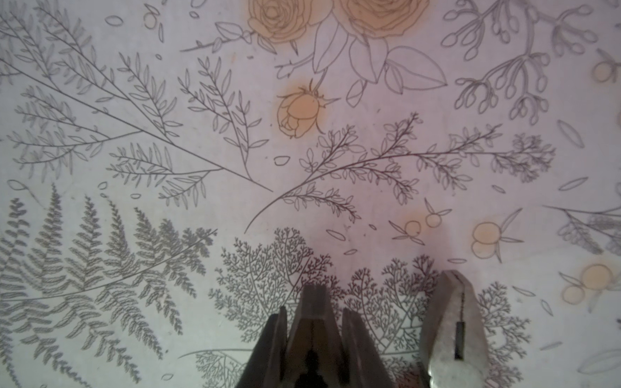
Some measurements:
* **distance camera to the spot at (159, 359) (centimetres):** 12.2
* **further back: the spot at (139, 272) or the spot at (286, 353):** spot at (139, 272)
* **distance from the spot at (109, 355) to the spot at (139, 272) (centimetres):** 4.9
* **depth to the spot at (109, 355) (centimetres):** 12.4
